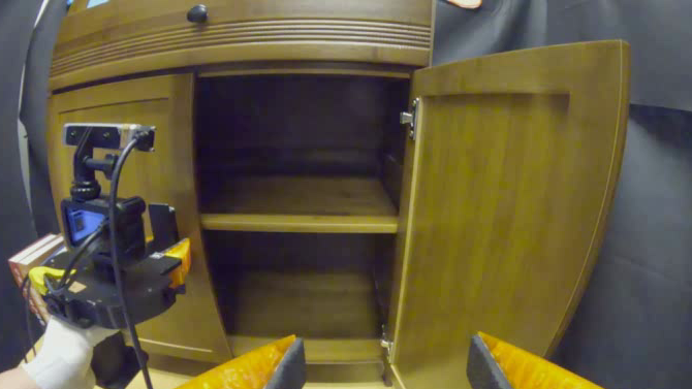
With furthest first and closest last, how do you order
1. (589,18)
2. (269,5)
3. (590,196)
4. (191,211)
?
1. (589,18)
2. (191,211)
3. (269,5)
4. (590,196)

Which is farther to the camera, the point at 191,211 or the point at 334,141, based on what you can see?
the point at 334,141

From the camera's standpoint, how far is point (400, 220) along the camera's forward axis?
1.387ft

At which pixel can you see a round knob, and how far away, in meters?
(197, 13), 0.310 meters

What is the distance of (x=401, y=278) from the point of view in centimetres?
42.3

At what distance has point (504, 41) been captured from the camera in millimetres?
879

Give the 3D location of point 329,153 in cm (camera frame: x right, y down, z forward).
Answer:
(-3.7, -10.7, 74.2)

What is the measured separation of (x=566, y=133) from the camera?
0.489 feet

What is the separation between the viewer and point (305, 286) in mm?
730

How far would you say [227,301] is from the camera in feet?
2.144

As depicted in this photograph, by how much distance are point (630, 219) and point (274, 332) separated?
0.847m

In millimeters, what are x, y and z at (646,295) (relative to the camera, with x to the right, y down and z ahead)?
(678, 254, 476)

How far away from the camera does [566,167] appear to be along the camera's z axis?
0.152m

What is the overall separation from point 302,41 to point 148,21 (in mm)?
224

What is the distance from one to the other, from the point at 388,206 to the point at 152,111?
37.9 centimetres

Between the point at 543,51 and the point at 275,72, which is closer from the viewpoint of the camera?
the point at 543,51

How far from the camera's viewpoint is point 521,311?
0.188 m

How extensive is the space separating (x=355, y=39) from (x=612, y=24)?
79.0 centimetres
